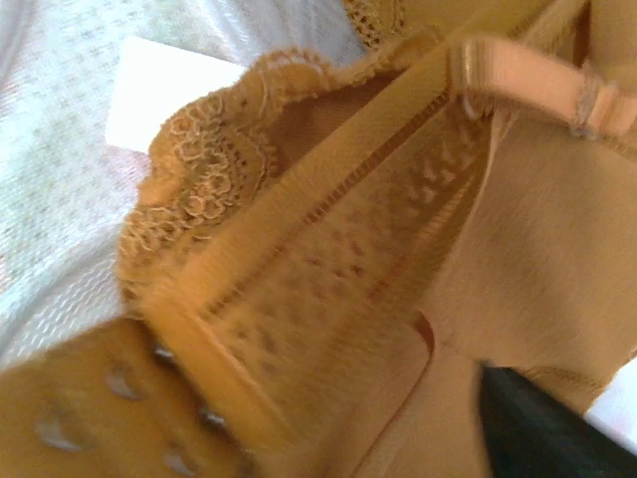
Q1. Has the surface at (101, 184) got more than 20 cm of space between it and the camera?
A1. nope

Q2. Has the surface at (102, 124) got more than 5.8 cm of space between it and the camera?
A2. yep

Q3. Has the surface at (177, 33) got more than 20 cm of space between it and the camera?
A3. nope

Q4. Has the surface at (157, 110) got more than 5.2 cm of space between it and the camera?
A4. yep

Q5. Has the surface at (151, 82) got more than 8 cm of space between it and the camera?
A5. yep

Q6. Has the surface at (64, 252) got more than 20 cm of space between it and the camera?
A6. nope

